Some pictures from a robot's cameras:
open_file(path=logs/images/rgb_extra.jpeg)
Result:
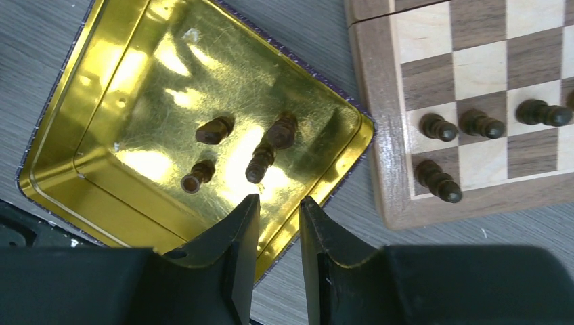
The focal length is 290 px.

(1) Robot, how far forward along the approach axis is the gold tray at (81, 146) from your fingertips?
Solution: The gold tray at (81, 146): 7.5 centimetres.
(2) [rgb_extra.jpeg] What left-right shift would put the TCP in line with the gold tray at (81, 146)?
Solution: Close to 15.4 centimetres to the left.
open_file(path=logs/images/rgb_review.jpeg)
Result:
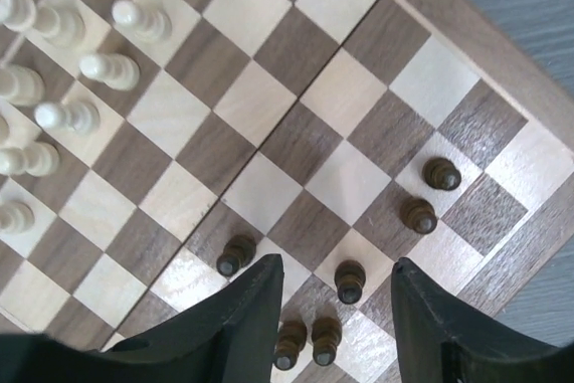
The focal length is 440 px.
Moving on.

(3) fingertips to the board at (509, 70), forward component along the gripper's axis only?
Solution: Close to 9.4 centimetres.
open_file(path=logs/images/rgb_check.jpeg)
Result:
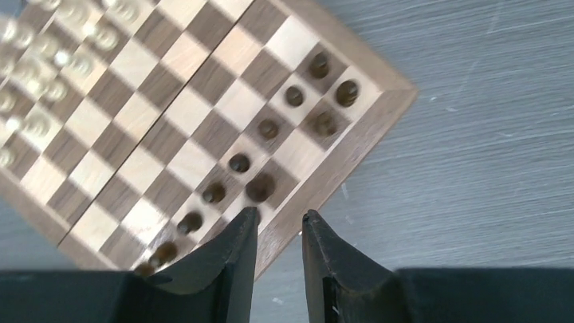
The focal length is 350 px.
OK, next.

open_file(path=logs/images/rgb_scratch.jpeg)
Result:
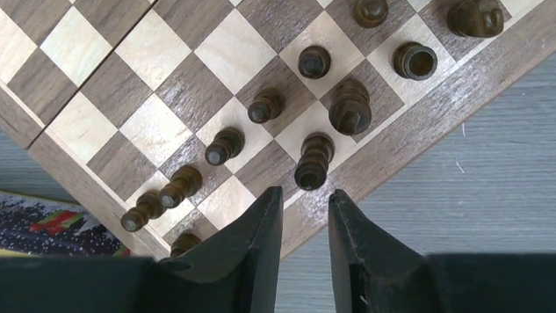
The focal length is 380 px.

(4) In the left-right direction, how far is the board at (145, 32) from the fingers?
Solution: It comes to 7.9 centimetres to the left.
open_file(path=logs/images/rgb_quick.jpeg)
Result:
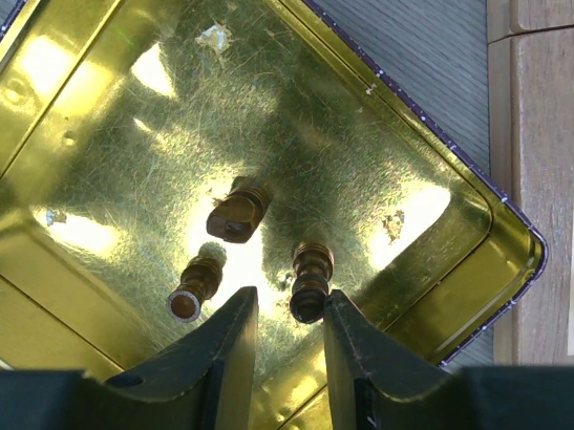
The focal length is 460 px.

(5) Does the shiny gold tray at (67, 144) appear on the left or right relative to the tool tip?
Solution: Confirmed: left.
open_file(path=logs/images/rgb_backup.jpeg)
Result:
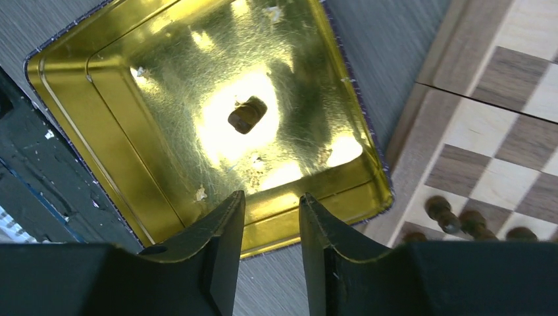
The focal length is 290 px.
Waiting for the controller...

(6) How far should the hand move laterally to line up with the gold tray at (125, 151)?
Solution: Maybe 11.1 centimetres to the left.
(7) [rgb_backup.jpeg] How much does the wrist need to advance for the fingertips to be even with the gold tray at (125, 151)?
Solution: Something like 6.2 centimetres.
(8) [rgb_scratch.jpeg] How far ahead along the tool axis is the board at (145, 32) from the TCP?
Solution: 8.4 centimetres from the fingertips.
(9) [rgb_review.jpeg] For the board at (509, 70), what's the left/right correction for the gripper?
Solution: Close to 8.0 centimetres to the right.
